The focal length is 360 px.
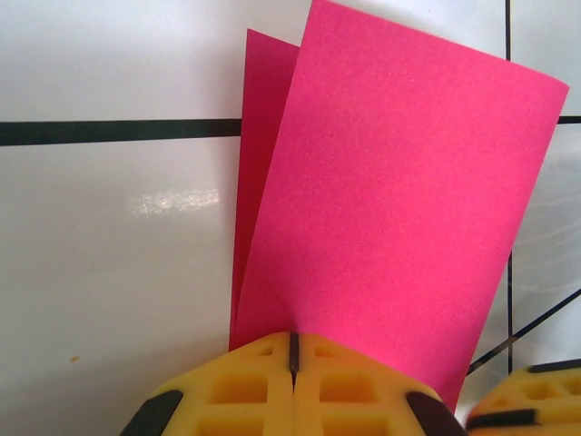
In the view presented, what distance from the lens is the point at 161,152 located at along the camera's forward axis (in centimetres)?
7.4

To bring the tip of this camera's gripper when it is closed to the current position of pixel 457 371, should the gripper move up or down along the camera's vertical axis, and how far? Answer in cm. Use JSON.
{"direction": "down", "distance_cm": 1.8}

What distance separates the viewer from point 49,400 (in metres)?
0.066

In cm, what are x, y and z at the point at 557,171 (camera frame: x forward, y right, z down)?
(18.3, 13.8, -2.5)

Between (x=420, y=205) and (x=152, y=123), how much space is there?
0.220ft

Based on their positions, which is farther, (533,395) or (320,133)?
(533,395)

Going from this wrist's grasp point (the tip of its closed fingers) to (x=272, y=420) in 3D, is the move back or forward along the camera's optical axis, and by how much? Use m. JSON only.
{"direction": "back", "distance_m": 0.037}

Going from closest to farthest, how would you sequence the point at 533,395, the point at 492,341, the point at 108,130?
1. the point at 108,130
2. the point at 533,395
3. the point at 492,341

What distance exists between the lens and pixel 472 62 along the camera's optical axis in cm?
8.4

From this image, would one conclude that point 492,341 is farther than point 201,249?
Yes

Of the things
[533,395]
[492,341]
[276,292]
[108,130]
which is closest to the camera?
[108,130]

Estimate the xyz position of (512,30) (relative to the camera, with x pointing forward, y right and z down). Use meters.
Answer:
(0.148, 0.093, -0.079)

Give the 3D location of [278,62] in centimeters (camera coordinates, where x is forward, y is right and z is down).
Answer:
(8.7, -0.3, -3.8)

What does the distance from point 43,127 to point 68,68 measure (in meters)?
0.012

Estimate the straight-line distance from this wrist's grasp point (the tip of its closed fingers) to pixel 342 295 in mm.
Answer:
19

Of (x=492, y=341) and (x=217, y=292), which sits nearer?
(x=217, y=292)

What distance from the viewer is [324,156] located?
8.3 centimetres

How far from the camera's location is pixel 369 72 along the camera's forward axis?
78mm

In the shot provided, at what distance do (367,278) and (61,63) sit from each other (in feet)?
0.268

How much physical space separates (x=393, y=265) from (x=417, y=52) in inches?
2.07

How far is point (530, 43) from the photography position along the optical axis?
0.517ft

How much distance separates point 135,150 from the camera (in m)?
0.071

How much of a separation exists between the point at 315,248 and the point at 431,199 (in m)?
0.033

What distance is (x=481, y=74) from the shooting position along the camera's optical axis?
86 millimetres

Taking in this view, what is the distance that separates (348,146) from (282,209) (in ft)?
0.069

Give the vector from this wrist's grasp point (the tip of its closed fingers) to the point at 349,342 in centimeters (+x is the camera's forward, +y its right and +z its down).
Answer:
(0.7, 1.6, 0.0)

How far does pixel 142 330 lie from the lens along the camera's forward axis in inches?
2.93
